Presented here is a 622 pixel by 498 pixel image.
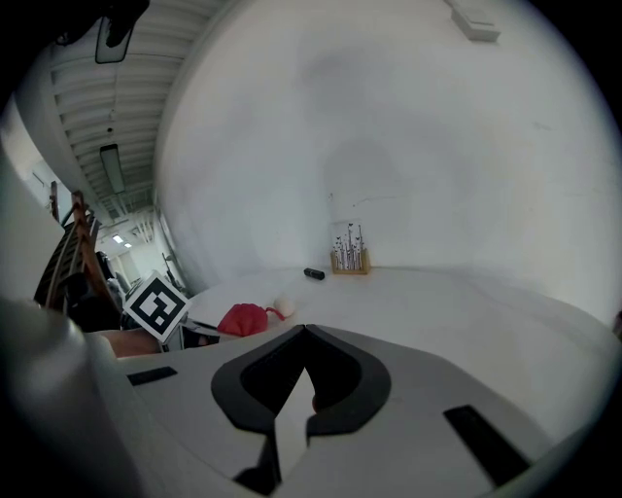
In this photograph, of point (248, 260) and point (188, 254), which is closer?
point (248, 260)

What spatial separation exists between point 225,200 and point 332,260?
1.875 feet

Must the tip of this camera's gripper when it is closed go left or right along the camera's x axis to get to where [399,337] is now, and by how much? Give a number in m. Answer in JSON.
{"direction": "right", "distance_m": 0.141}

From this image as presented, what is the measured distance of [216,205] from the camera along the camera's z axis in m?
0.682

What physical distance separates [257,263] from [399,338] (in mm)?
601

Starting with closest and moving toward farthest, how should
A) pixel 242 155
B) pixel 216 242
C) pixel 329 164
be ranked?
pixel 329 164, pixel 242 155, pixel 216 242

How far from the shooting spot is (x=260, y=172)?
1.508 feet

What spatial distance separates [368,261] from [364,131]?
318 mm

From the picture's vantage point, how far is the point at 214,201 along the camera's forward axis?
68.1 centimetres

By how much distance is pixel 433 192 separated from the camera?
0.245 metres

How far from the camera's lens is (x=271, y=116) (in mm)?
356

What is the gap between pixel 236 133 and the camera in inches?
17.58

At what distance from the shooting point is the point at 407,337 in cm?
18.0

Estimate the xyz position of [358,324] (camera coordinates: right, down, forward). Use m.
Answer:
(0.082, 0.128, 0.235)

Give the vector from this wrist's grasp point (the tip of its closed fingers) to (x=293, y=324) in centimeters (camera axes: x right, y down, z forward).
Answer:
(-2.9, 9.4, 16.9)

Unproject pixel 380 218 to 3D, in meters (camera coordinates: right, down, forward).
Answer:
(0.166, -0.078, 0.328)

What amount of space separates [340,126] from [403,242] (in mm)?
319

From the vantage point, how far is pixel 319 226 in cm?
42.2

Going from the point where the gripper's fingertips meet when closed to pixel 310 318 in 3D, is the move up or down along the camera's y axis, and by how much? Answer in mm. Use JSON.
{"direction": "down", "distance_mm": 83}

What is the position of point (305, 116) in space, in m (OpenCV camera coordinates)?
(-0.015, -0.364, 0.314)

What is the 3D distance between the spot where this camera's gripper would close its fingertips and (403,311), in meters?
0.216

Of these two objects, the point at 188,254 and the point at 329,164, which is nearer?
the point at 329,164

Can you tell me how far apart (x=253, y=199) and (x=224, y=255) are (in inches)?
17.78

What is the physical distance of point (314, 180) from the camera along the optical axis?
38.0cm

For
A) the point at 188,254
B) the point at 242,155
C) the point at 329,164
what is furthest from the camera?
the point at 188,254

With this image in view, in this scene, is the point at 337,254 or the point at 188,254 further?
the point at 188,254

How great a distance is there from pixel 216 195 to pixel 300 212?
1.740 ft
